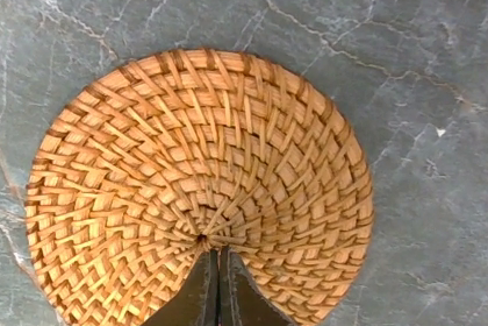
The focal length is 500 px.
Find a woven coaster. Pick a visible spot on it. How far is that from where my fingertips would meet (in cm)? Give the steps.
Where the fingertips would meet: at (219, 262), depth: about 15.0 cm
Woven coaster: at (201, 156), depth: about 14.4 cm
Forward = object depth - fingertip depth = 14.4 - 15.0 = -0.6 cm
Right of the fingertips: about -0.5 cm
Down from the fingertips: about -3.1 cm
Distance = sqrt(forward^2 + right^2 + down^2) = sqrt((-0.6)^2 + (-0.5)^2 + (-3.1)^2) = 3.2 cm
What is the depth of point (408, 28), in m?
0.142
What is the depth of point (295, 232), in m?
0.157
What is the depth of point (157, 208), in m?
0.149
